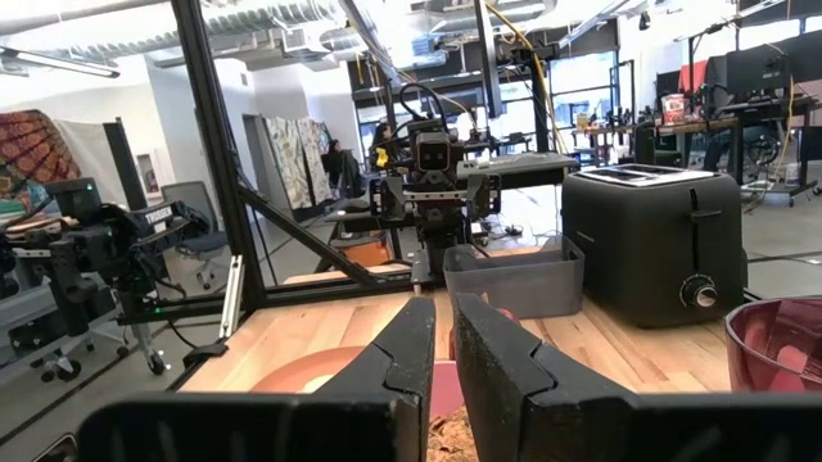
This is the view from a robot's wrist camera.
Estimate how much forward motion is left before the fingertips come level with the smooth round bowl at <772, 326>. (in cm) 18.4 cm ahead.
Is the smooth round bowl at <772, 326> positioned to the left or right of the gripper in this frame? Looks like right.
